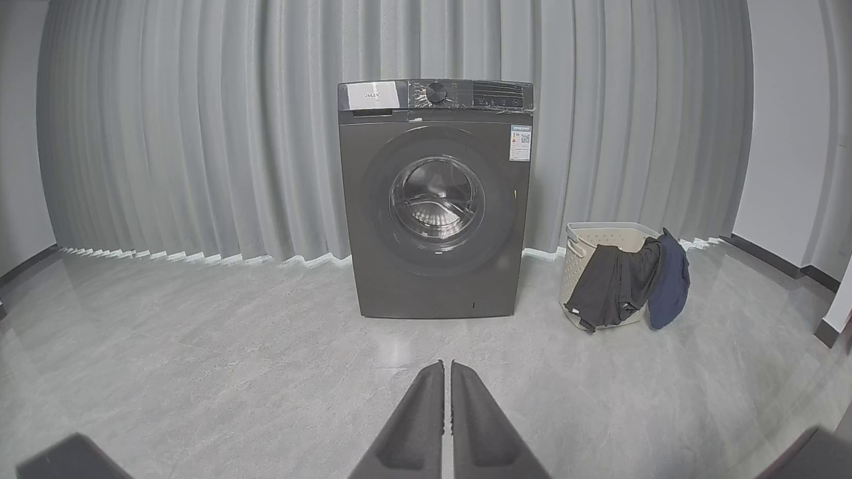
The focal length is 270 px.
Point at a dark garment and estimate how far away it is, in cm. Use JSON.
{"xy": [612, 289], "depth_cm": 77.7}
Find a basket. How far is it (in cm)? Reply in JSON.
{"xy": [598, 236], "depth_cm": 106.7}
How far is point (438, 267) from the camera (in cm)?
88.1
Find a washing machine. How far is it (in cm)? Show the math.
Location: (436, 154)
Opposite edges: (344, 198), (527, 198)
Size in the image = 527 − 344 = 183 px
Physical size ≈ 59.1 cm
Distance from the camera = focal length × physical size ÷ size in the image = 270 × 59.1 ÷ 183 = 87.2 cm
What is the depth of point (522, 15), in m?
1.101
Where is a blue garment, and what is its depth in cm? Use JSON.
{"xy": [667, 299], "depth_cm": 78.1}
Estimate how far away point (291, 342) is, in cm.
85.8
